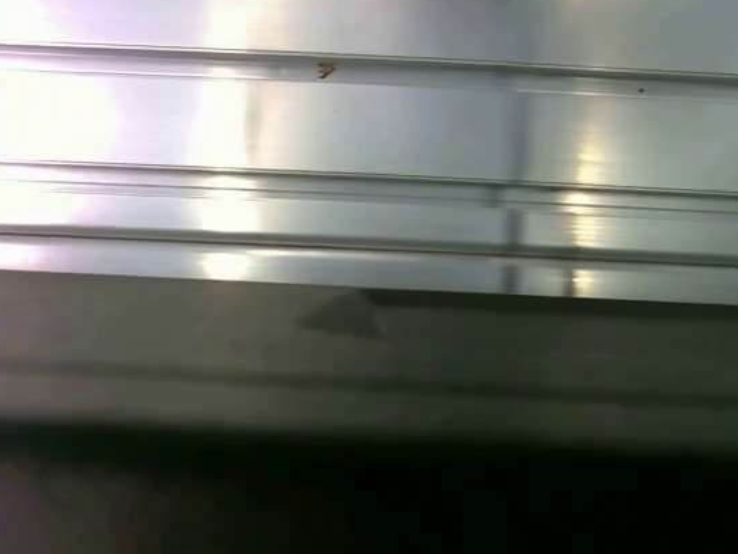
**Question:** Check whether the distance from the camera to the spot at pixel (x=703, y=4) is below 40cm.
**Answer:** yes

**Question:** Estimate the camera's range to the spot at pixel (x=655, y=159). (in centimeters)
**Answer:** 19.8cm

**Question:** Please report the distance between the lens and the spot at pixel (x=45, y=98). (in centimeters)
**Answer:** 19.9cm

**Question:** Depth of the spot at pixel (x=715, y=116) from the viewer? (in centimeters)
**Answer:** 19.7cm

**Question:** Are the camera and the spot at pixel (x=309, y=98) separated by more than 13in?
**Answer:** no

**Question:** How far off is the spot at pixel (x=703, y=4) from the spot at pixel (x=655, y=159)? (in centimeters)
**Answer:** 5.5cm

